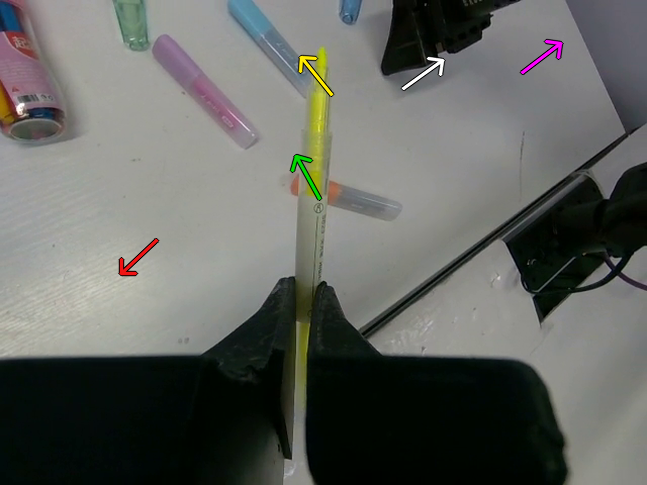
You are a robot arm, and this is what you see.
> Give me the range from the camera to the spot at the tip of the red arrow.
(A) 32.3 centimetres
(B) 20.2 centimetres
A
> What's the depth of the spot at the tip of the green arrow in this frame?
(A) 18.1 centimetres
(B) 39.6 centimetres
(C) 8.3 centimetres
B
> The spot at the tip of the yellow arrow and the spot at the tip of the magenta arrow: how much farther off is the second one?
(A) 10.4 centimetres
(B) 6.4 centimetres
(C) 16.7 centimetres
C
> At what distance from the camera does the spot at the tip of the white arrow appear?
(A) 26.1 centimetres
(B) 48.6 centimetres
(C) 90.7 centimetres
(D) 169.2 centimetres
B
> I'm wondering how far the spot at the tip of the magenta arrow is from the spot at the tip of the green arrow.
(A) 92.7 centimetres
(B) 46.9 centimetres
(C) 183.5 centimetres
B
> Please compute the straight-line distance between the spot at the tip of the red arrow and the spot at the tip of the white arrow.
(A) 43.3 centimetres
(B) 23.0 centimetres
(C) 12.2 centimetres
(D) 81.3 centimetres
A
